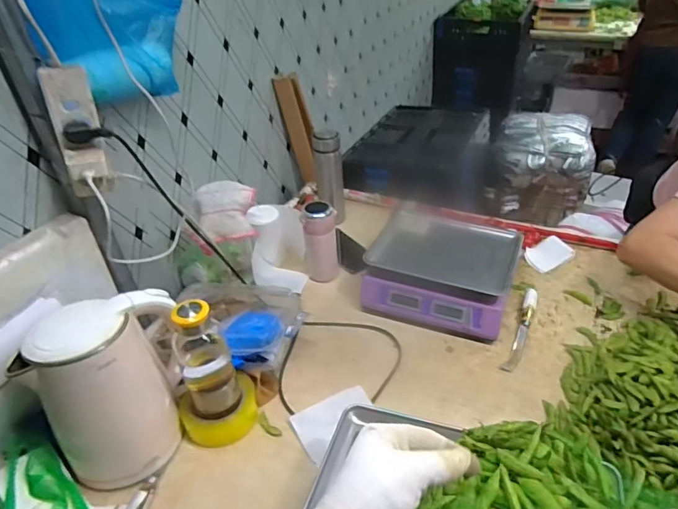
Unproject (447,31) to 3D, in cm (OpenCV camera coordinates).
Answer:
(56.2, -114.6, 246.0)

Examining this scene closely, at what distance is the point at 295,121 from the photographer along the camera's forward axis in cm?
128.0

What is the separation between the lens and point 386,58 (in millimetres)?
1926

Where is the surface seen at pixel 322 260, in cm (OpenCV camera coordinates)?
(-3.1, 1.2, 101.3)

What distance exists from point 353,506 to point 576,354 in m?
0.654

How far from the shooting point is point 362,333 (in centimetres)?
91.4

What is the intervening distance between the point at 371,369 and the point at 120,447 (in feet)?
1.278

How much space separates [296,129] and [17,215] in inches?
28.18

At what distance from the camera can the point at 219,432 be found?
756 mm

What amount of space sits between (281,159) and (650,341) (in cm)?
97.0

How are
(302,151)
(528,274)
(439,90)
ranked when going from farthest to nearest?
(439,90) → (302,151) → (528,274)

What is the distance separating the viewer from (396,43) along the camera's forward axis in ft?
6.663

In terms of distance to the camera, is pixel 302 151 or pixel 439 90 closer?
pixel 302 151

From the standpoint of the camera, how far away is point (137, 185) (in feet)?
3.025

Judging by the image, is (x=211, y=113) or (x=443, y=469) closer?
(x=443, y=469)

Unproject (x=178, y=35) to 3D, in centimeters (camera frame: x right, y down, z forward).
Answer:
(-29.4, -40.7, 93.1)

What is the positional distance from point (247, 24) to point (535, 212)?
154.2cm

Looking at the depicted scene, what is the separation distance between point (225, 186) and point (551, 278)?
699 mm

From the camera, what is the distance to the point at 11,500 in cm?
65.5

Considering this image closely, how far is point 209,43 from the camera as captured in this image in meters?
1.013

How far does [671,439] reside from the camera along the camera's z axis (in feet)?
2.047

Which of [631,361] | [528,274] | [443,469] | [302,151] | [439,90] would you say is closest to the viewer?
[443,469]
